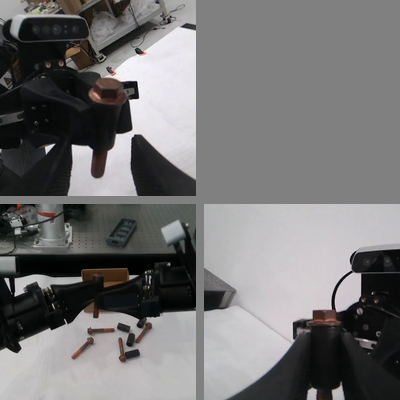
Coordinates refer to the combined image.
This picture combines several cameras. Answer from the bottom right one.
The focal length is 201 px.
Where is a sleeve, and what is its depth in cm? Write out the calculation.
Pixel: (324, 347)
Endpoints: (325, 310), (325, 389)
Size in the image = 389 - 310 = 79 px
Actual size: about 4.0 cm
Depth = focal length * actual size / size in the image = 201 * 4.0 / 79 = 10.2 cm
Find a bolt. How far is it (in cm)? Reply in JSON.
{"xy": [324, 316], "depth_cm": 11.2}
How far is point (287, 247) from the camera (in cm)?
78.8
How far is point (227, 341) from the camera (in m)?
0.59
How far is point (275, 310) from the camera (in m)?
0.81
